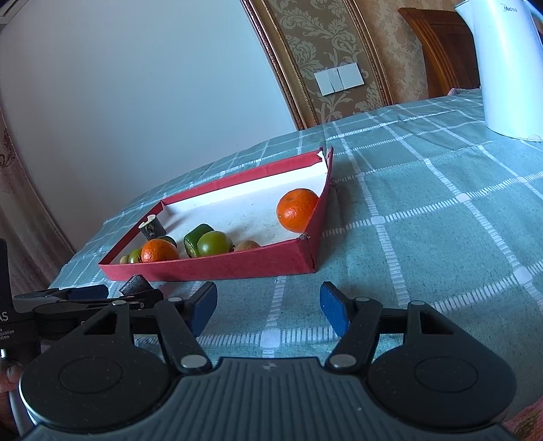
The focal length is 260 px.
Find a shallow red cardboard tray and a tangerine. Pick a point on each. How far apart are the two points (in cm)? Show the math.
Shallow red cardboard tray: pixel (293, 256), depth ≈ 18.8 cm
Tangerine: pixel (297, 206), depth ≈ 23.2 cm
Offset in the image plane ≈ 4.2 cm
Depth offset = 23.2 - 18.8 = 4.4 cm
Straight-line distance = √(offset in the image plane² + depth offset²) = √(4.2² + 4.4²) = 6.1 cm
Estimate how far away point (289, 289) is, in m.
0.191
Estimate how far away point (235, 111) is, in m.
0.858
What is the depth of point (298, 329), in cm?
15.5
